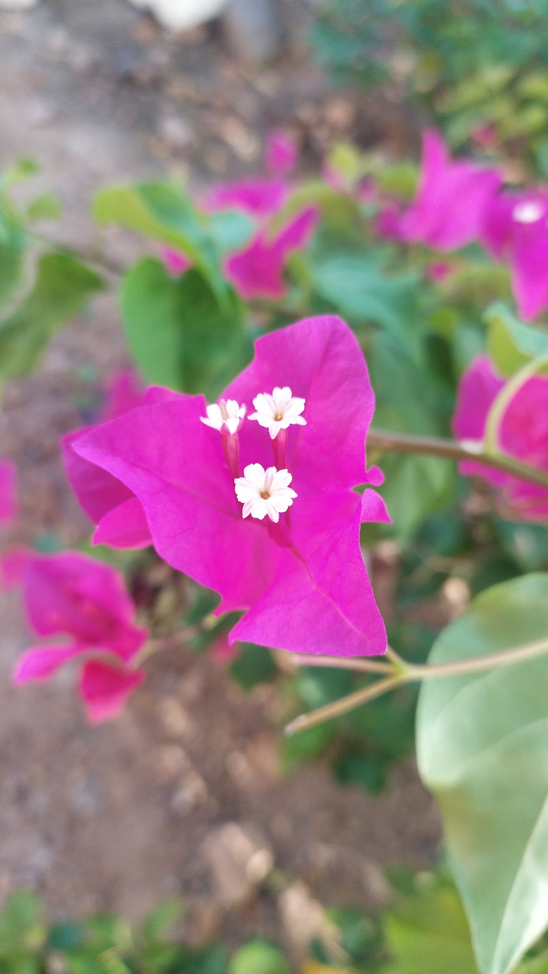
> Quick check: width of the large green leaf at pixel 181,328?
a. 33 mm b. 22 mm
a
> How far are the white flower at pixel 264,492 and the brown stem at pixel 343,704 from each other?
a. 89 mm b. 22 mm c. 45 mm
c
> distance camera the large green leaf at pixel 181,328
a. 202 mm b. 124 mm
a
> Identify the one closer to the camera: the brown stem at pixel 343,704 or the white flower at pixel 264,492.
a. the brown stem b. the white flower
b
